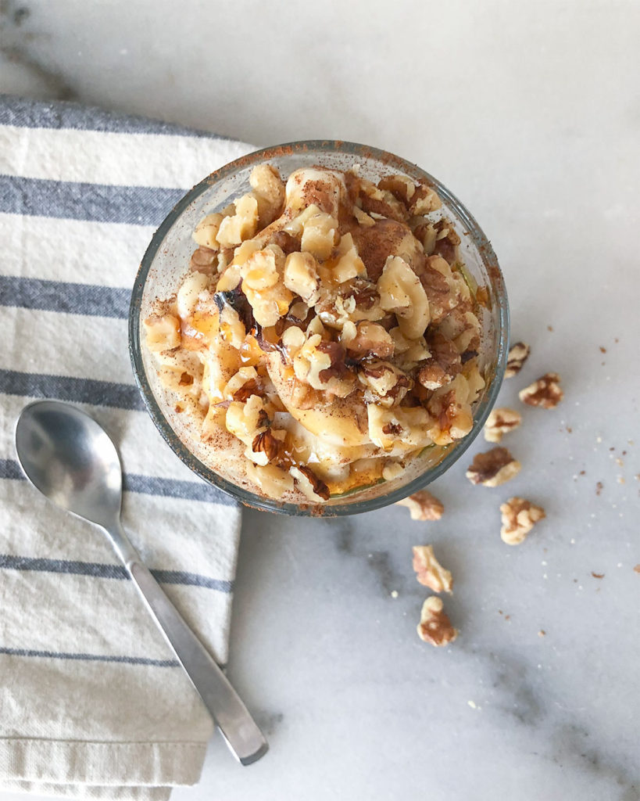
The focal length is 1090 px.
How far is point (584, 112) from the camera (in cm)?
38.7
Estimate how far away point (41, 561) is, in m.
0.371
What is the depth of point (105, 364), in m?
0.374
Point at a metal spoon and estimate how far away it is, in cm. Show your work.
Location: (98, 500)
Edges: (34, 404), (255, 759)
Size in the image = sqrt((255 - 34)^2 + (759 - 404)^2) = 418 px
Physical size ≈ 14.2 cm
Distance = focal length * physical size / size in the image = 1090 * 14.2 / 418 = 37.0 cm
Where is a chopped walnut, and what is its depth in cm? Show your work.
Location: (404, 297)
Edges: (389, 256), (419, 335)
Size in the image = sqrt((419 - 389)^2 + (335 - 256)^2) = 85 px
Physical size ≈ 2.2 cm
Distance = focal length * physical size / size in the image = 1090 * 2.2 / 85 = 28.2 cm
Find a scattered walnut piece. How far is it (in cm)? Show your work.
Location: (493, 468)
Edges: (466, 474), (518, 461)
Size in the image = sqrt((518 - 466)^2 + (474 - 461)^2) = 54 px
Physical size ≈ 1.9 cm
Distance = focal length * physical size / size in the image = 1090 * 1.9 / 54 = 38.4 cm
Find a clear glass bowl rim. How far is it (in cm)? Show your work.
Location: (349, 504)
Edges: (234, 495), (407, 162)
Size in the image = sqrt((407 - 234)^2 + (495 - 162)^2) = 375 px
Physical size ≈ 11.2 cm
Distance = focal length * physical size / size in the image = 1090 * 11.2 / 375 = 32.6 cm
